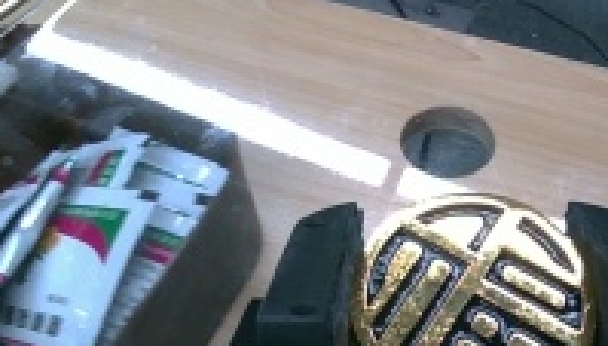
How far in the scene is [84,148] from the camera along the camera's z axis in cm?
30.5

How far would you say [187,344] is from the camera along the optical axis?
270mm

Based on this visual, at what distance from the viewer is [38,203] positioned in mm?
277

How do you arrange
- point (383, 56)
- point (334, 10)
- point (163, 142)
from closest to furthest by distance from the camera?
point (163, 142) → point (383, 56) → point (334, 10)

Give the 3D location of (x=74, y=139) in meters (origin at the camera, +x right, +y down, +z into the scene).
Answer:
(-0.111, -0.016, 0.352)

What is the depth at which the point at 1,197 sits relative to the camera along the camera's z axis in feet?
1.002

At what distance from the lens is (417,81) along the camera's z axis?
375 millimetres

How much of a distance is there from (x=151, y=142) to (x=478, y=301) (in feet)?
0.771

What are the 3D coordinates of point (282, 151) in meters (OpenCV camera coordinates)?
(-0.010, -0.011, 0.353)

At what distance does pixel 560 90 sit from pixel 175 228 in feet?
0.733

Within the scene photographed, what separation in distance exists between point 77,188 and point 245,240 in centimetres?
7.1

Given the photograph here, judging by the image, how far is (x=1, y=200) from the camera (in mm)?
302

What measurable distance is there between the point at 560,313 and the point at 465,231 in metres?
0.017

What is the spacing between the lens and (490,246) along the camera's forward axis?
0.289 feet

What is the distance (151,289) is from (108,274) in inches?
1.17

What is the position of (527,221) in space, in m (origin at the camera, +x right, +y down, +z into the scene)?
(0.031, 0.007, 0.089)

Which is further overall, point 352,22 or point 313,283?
point 352,22

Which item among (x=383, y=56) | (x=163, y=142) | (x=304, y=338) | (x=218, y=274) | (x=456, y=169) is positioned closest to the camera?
(x=304, y=338)

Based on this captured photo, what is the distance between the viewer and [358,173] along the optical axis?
0.337 metres

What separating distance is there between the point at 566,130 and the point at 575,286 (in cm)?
28.0

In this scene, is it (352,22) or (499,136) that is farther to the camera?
(352,22)

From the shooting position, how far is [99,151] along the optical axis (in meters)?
0.307

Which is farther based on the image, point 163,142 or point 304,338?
point 163,142
